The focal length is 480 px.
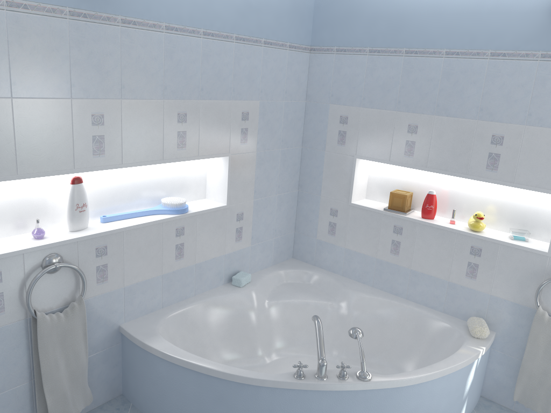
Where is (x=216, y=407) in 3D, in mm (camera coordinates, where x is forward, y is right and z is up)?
(2359, -294, -993)

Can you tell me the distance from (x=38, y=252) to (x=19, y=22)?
38.9 inches

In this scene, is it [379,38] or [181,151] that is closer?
[181,151]

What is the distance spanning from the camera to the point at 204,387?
7.73 ft

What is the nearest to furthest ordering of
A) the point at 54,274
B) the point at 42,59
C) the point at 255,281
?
the point at 42,59, the point at 54,274, the point at 255,281

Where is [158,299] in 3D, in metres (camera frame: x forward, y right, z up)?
(2.80, -0.69, -0.55)

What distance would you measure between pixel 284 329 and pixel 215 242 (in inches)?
30.4

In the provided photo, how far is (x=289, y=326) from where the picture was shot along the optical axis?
325 cm

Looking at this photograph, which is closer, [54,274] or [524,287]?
[54,274]

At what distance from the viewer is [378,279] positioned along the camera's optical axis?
131 inches

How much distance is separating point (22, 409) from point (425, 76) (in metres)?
2.82

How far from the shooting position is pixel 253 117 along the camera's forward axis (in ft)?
10.1

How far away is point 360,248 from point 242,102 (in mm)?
1301

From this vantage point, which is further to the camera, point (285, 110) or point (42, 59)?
point (285, 110)

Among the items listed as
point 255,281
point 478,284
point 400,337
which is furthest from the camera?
point 255,281

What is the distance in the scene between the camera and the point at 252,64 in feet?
9.72

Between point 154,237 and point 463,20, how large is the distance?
6.98 feet

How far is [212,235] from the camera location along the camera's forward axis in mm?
3032

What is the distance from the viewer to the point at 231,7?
2733 mm

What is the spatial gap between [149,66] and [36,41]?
1.84 feet

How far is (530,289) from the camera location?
2.68 m

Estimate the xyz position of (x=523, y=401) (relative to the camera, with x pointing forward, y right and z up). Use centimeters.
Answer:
(275, 143, -112)

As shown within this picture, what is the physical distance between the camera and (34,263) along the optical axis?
2177 mm
